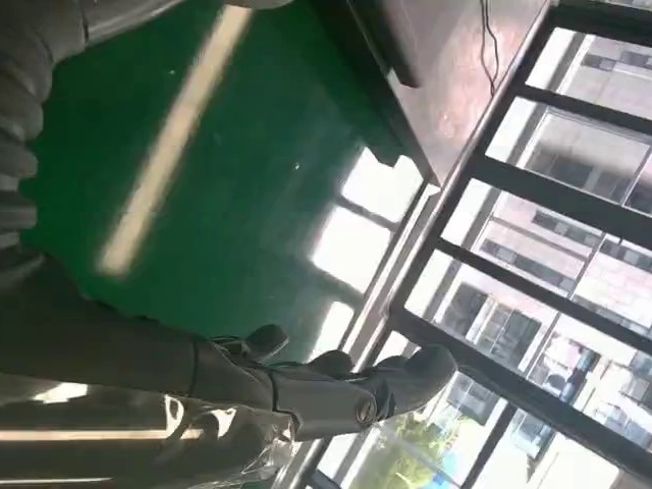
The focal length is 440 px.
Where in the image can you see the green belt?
[211, 182]

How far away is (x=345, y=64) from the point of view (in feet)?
1.786

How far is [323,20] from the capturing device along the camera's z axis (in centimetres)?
47.3

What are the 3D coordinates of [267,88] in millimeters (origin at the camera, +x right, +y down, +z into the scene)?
(-61, -163, 462)

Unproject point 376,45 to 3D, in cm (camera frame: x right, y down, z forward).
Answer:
(5.3, -21.1, 46.5)

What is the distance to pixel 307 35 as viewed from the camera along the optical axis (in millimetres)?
472

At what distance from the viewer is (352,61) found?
0.529 m

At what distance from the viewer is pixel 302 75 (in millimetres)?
494

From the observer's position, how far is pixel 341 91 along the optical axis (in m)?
0.565

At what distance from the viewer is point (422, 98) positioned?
597 millimetres

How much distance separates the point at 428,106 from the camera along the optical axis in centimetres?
62.6
